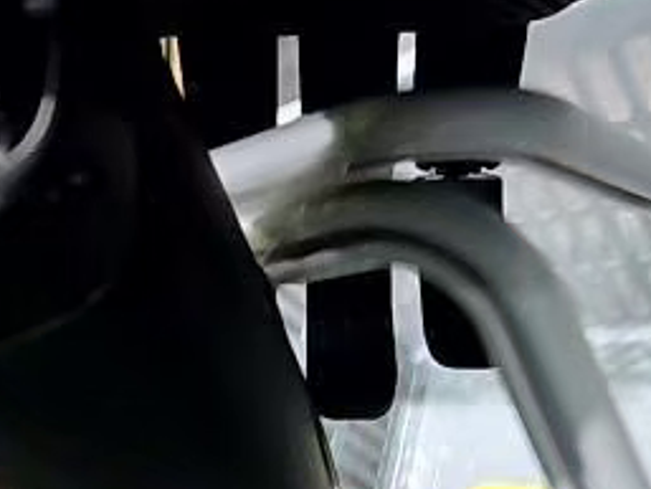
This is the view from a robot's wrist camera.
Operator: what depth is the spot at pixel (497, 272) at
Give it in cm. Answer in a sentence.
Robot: The photo places the spot at pixel (497, 272) at a depth of 9.7 cm.
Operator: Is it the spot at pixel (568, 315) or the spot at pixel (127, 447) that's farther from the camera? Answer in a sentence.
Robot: Of the spot at pixel (568, 315) and the spot at pixel (127, 447), the one sitting further away is the spot at pixel (568, 315).
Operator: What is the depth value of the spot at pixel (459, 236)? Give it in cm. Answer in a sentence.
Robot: The z-distance from the camera to the spot at pixel (459, 236) is 9.5 cm.
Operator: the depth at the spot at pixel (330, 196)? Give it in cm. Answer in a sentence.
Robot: In this image, the depth of the spot at pixel (330, 196) is roughly 9.5 cm.
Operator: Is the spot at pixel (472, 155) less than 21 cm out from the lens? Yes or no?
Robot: yes
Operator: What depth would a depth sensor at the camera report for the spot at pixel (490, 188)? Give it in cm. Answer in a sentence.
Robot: In camera coordinates, the spot at pixel (490, 188) has a depth of 10.6 cm.
